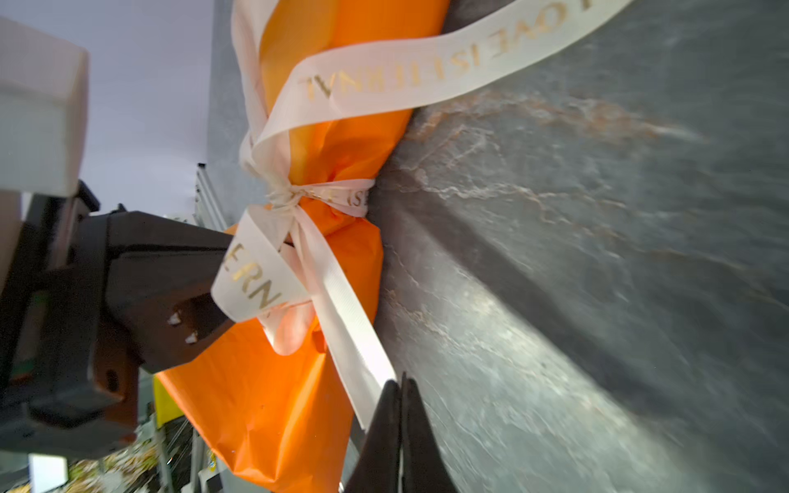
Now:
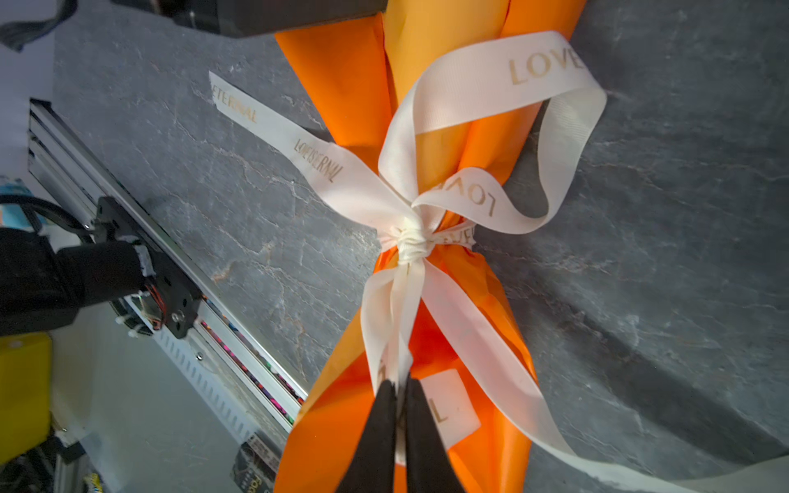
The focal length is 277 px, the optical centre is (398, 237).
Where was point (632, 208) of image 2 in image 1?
[724, 334]
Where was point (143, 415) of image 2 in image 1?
hidden
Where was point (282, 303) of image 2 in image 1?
hidden
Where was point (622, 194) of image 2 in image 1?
[700, 307]
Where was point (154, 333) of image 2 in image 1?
hidden
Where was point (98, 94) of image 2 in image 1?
[222, 159]
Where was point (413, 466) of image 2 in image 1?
on the gripper
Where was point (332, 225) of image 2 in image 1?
hidden
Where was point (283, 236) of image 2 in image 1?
hidden
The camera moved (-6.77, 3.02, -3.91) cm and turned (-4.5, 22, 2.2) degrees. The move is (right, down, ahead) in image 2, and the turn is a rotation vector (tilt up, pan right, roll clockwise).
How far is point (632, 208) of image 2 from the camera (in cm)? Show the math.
In image 1: (724, 334)
Lens distortion: small
With the camera's turn undone = (724, 334) rotated by (4.5, -22, -2.2) degrees = (542, 280)
Shift in x = 542 - 632 = -90 px
Pixels from centre = 542 - 398 = 144 px
Depth = (focal length * move right - pixels from centre * move ahead) / shift = (277 * (-6.77) - 144 * (-3.91)) / (-90) = (-1875.29 - (-563.04)) / (-90) = -1312.25 / (-90) = 14.6 cm
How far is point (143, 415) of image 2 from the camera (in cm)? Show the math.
In image 1: hidden, so can't triangulate
Estimated depth: about 40.3 cm
